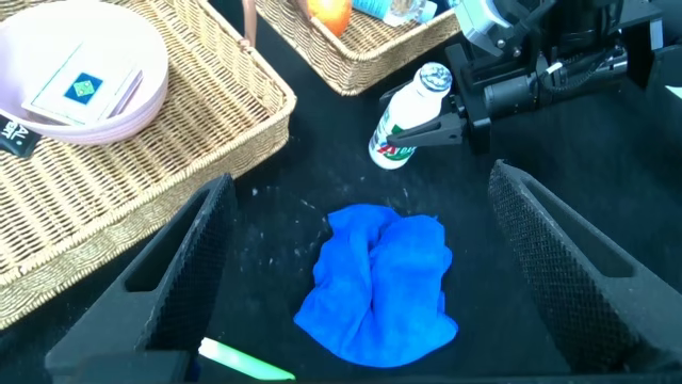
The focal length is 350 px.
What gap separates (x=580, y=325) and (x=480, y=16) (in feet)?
0.792

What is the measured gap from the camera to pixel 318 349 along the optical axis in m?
0.322

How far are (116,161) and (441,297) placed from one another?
14.03 inches

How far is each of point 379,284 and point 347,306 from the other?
0.117 feet

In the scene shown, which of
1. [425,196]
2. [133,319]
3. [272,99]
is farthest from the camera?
[425,196]

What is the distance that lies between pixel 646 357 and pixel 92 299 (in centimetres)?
36.9

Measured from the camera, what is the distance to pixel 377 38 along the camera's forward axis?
1.694ft

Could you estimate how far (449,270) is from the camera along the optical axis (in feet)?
1.258

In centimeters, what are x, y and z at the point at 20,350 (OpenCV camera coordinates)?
(-25.4, 12.9, 27.7)

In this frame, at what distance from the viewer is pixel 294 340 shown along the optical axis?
1.054 ft

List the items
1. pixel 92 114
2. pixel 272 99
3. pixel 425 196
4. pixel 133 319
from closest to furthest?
pixel 133 319 < pixel 92 114 < pixel 272 99 < pixel 425 196

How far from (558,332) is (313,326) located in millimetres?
247

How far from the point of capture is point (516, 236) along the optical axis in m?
0.108

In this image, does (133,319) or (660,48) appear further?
(660,48)

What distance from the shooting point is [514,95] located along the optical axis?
0.315m

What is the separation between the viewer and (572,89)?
302 mm

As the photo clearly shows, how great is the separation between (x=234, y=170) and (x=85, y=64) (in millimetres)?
179

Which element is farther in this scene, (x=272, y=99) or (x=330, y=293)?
(x=272, y=99)

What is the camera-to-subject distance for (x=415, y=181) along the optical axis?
1.402ft

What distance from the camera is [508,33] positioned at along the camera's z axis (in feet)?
0.817

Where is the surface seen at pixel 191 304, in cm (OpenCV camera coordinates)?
(-3.5, 2.8, 8.4)

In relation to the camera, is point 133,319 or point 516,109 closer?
point 133,319

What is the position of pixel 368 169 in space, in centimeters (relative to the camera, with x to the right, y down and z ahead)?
(4.1, -2.7, 42.1)
